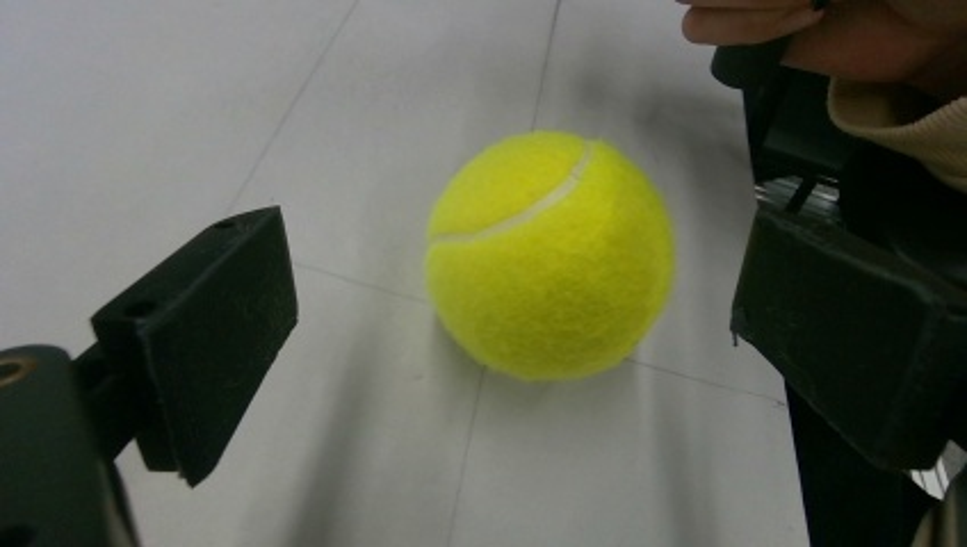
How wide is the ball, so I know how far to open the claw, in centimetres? about 6.1 centimeters
